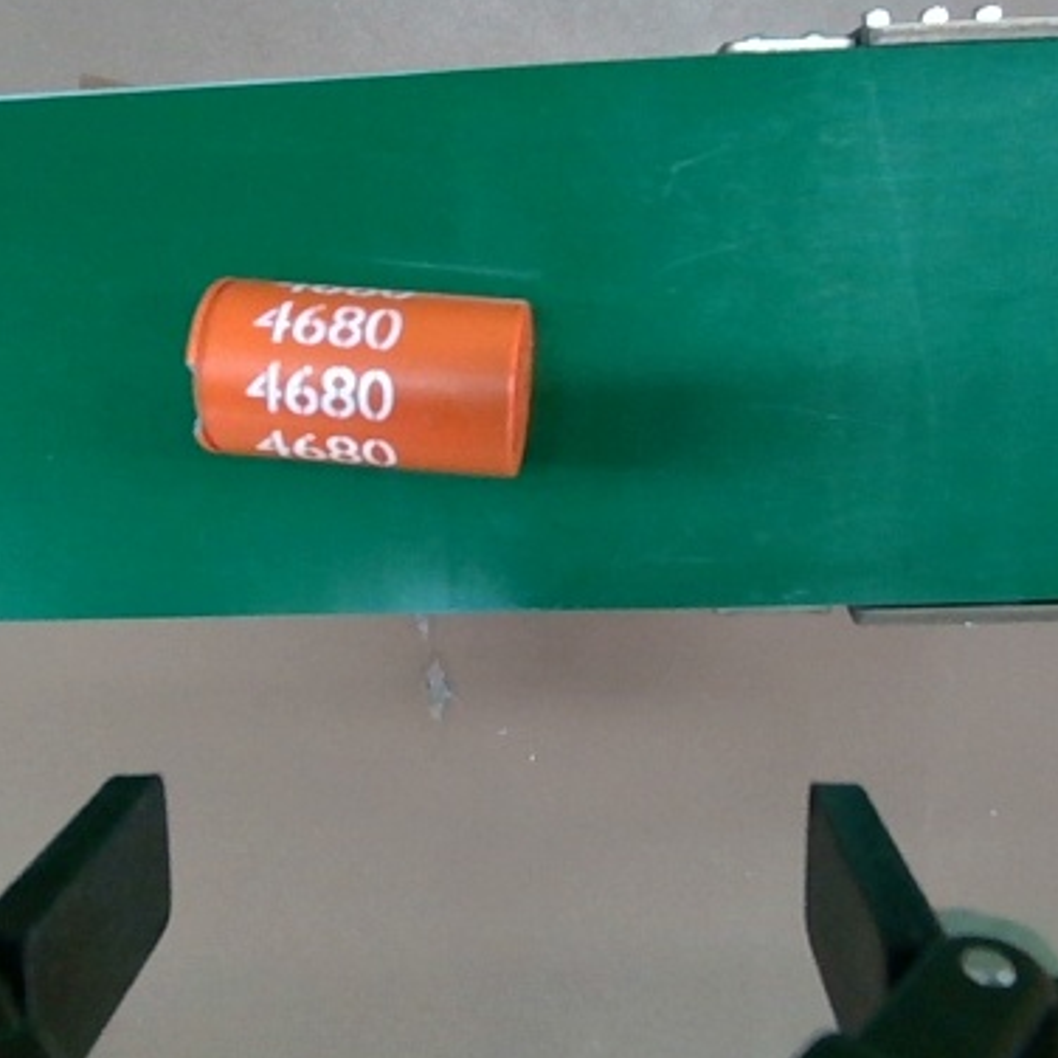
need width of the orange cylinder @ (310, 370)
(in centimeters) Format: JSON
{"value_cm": 4.1}
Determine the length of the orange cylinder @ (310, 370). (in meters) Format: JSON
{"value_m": 0.083}
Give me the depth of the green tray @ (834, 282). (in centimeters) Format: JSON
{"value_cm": 28.6}
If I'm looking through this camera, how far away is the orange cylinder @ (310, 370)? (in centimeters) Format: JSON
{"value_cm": 25.5}
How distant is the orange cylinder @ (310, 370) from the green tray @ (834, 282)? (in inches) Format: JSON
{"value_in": 5.3}
